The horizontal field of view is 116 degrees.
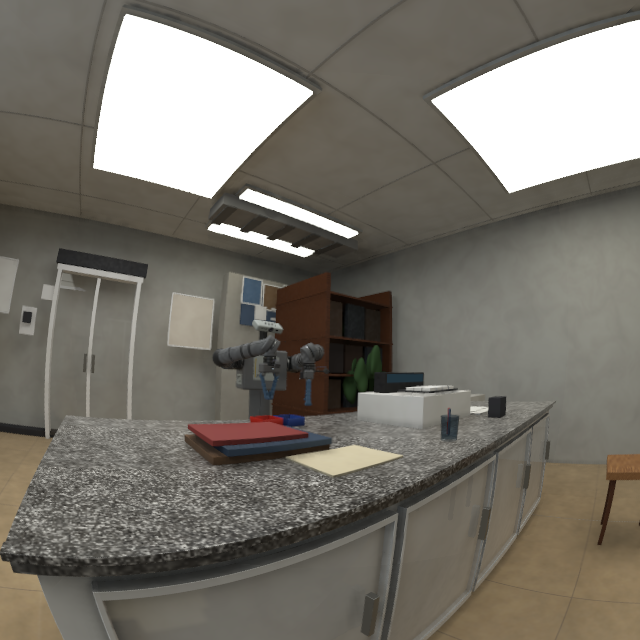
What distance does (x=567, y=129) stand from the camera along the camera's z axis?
1.798m

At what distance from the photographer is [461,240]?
430.1 cm

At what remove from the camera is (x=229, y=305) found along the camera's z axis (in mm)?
4690

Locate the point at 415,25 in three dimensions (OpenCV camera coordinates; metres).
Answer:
(0.609, -1.879, 1.325)

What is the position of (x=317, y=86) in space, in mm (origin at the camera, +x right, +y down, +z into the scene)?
(-19, -1757, 1928)

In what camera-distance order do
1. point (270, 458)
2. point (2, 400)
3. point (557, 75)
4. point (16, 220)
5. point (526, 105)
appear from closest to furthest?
point (270, 458)
point (557, 75)
point (526, 105)
point (2, 400)
point (16, 220)

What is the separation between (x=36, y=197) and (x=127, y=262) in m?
1.816

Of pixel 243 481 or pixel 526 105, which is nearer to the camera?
pixel 243 481

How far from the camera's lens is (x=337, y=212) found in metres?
4.038

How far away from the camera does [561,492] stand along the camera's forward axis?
1.978m

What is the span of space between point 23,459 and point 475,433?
12.846 feet

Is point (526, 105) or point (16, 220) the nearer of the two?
point (526, 105)

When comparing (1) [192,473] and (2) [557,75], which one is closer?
(1) [192,473]

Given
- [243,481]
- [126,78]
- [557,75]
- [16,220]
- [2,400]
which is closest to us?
[243,481]

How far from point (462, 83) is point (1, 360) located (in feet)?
19.980

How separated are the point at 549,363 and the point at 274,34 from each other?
4250mm

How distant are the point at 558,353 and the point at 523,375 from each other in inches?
21.27

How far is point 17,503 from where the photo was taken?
1240mm

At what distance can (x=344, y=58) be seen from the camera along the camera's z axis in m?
1.678

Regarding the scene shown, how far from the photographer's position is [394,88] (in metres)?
1.927

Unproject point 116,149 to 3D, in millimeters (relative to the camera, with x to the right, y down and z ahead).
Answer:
(-2012, -1686, 2351)

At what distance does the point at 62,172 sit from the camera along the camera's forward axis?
2.597m

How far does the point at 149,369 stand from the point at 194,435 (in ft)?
13.046
